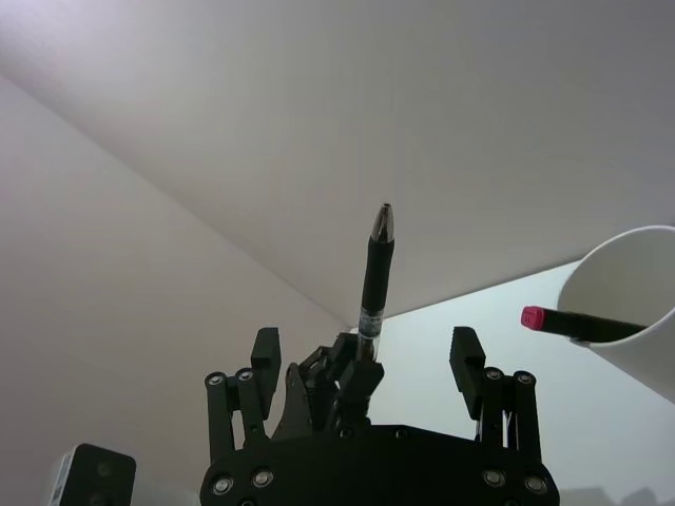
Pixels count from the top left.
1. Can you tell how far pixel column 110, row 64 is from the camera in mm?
643 millimetres
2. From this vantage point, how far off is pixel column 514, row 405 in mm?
145 millimetres
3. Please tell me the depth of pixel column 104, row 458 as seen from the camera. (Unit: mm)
242 millimetres
